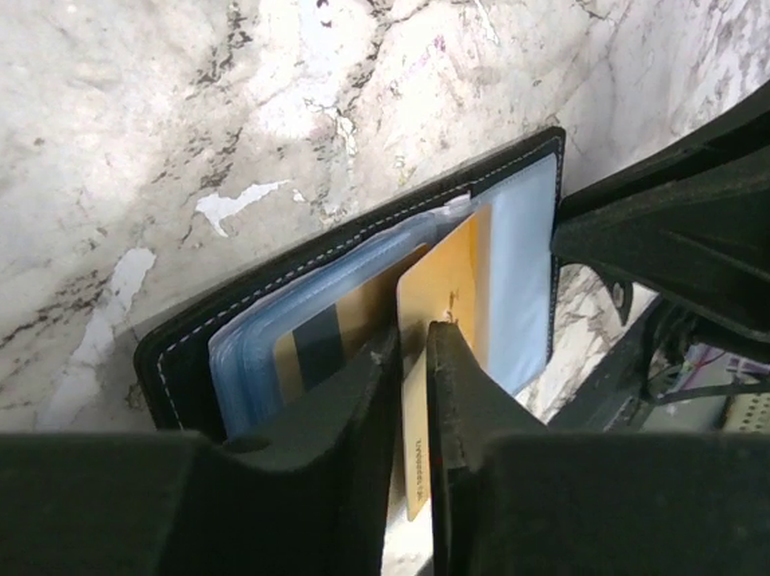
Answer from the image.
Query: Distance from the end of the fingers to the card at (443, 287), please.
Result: It's 17 mm.
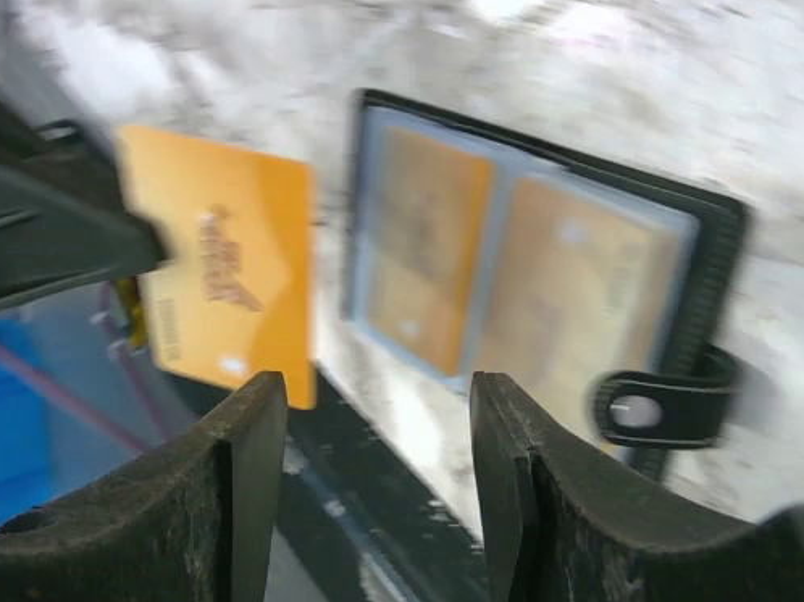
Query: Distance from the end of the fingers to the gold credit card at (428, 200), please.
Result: It's 121 mm.
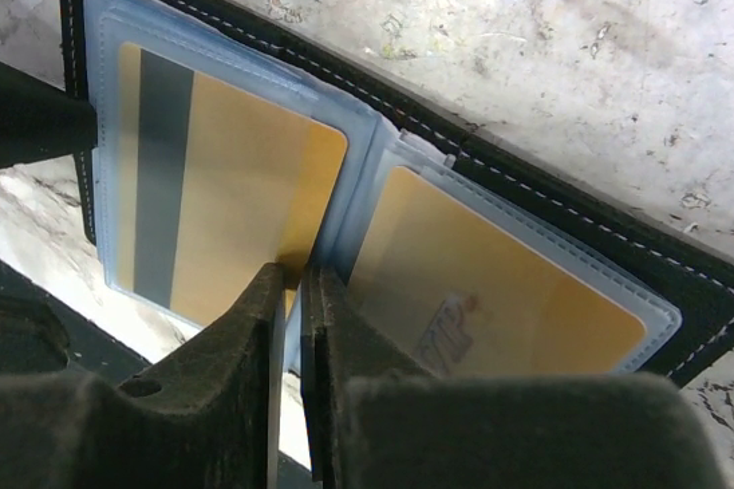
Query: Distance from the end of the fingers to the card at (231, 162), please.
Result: It's 34 mm.
